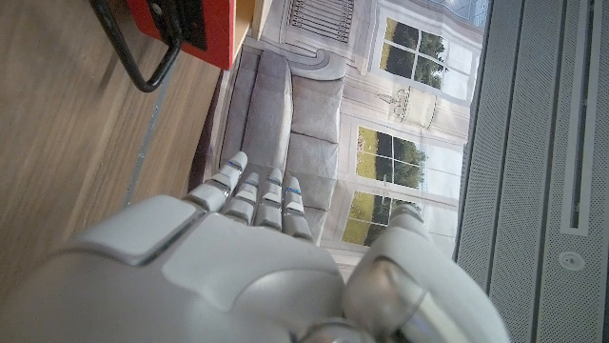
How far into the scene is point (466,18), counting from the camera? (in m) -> 0.788 m
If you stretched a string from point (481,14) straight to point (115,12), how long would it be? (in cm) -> 113.7 cm
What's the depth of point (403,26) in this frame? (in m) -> 0.712 m
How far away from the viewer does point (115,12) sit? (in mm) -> 184 mm
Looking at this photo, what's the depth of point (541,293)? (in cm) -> 100.8 cm
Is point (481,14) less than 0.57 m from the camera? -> no
